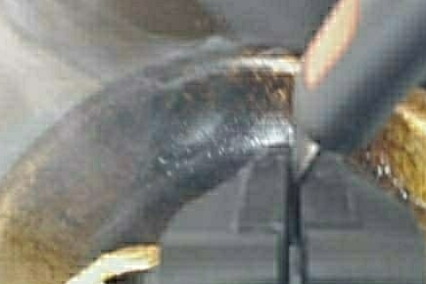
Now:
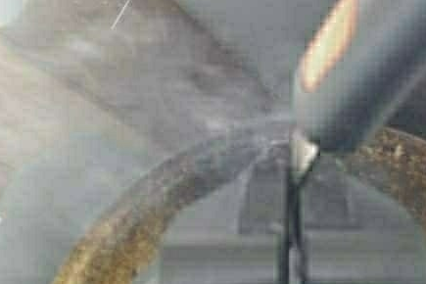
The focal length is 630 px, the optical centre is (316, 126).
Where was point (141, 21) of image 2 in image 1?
out of view
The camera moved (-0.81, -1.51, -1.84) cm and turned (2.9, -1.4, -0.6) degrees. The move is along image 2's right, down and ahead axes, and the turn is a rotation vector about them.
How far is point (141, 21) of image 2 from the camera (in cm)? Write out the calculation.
In image 1: out of view, so can't triangulate
Depth by eye ~ 36.0 cm
